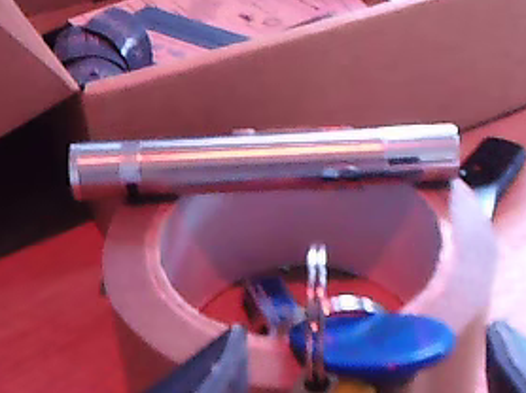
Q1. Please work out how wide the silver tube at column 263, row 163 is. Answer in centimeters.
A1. 1.5 centimeters

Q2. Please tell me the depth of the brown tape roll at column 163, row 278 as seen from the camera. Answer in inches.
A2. 8.5 inches

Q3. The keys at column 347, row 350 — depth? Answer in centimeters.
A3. 18.5 centimeters

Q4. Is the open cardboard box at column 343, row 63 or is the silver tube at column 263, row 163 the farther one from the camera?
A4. the open cardboard box

